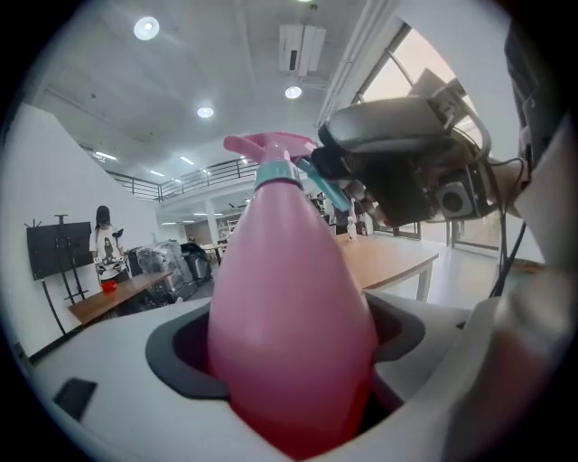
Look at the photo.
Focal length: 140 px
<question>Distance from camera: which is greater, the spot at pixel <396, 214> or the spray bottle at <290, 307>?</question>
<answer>The spot at pixel <396, 214>.</answer>
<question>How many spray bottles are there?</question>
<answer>Just one</answer>
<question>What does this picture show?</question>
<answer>A pink spray bottle stands close to the camera in front of a robotic arm, in a large bright room with tables and a railed upper level.</answer>
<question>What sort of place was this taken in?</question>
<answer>A large, high-ceilinged indoor workspace</answer>
